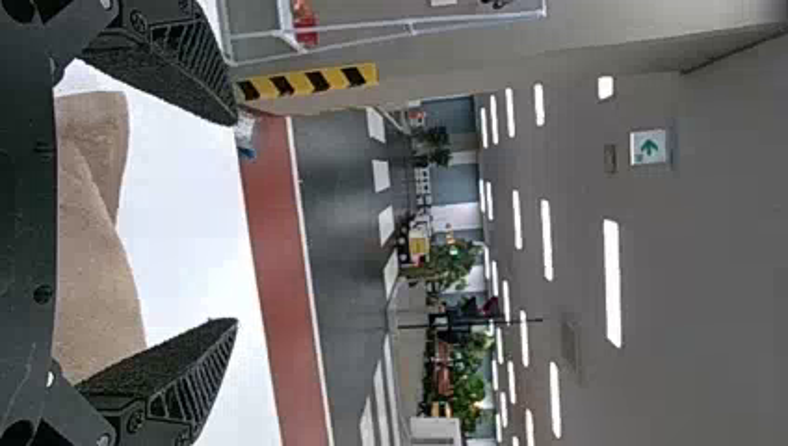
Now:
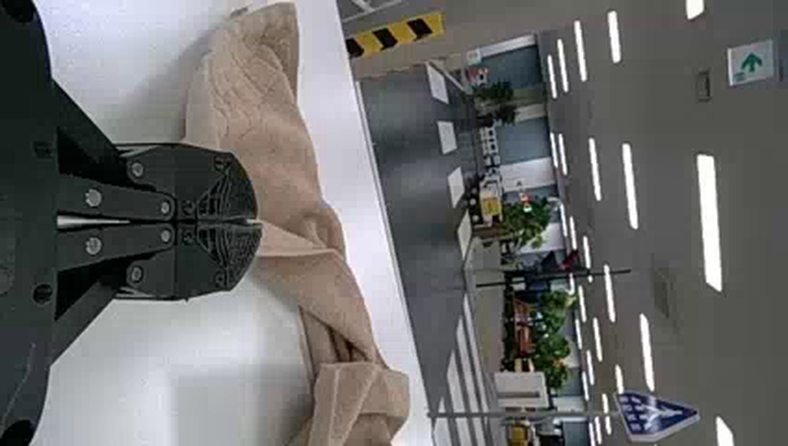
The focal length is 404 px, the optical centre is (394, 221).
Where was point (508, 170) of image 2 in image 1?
[438, 210]
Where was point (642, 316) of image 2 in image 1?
[552, 364]
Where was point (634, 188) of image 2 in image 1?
[550, 242]
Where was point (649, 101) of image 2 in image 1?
[566, 164]
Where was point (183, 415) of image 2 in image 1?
out of view
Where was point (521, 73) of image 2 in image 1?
[457, 120]
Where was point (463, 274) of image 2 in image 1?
[386, 314]
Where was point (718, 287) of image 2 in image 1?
[617, 343]
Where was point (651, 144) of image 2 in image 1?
[567, 204]
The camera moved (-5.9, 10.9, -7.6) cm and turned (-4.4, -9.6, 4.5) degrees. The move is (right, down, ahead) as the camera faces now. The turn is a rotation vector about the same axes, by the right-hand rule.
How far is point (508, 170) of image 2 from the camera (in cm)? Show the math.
In image 1: (438, 210)
Lens distortion: small
Without the rotation = (438, 210) rotated by (4.4, 9.6, -4.5) degrees = (507, 172)
Parallax in y = 172 − 170 = 2 px, too small to triangulate
Estimated depth ≈ 1391.9 cm
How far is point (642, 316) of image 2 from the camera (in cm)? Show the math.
In image 1: (552, 364)
Lens distortion: small
Without the rotation = (552, 364) rotated by (4.4, 9.6, -4.5) degrees = (642, 324)
Parallax in y = 324 − 316 = 8 px, too small to triangulate
Estimated depth ≈ 622.1 cm
